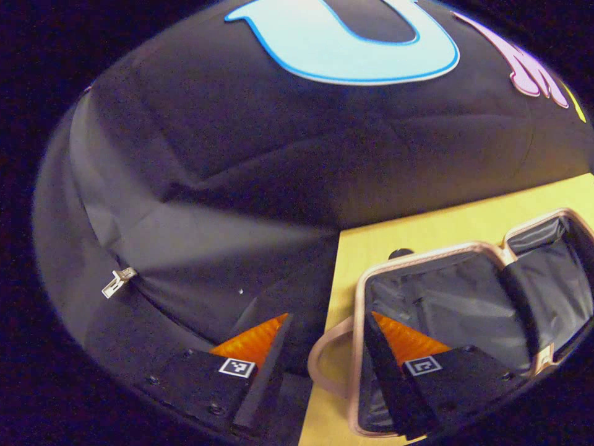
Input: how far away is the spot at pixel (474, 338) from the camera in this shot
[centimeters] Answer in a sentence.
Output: The range from the camera to the spot at pixel (474, 338) is 12.0 centimeters.
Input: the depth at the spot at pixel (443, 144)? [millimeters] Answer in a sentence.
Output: The camera is separated from the spot at pixel (443, 144) by 225 millimeters.
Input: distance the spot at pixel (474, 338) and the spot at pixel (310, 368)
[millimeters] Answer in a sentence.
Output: The segment joining the spot at pixel (474, 338) and the spot at pixel (310, 368) has a length of 218 millimeters.
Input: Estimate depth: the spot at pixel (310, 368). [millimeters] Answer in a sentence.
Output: The camera sees the spot at pixel (310, 368) at a depth of 202 millimeters.
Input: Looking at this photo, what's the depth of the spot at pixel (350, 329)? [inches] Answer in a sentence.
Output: From where the picture was taken, the spot at pixel (350, 329) is about 9.1 inches away.
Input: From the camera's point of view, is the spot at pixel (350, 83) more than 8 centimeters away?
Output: Yes
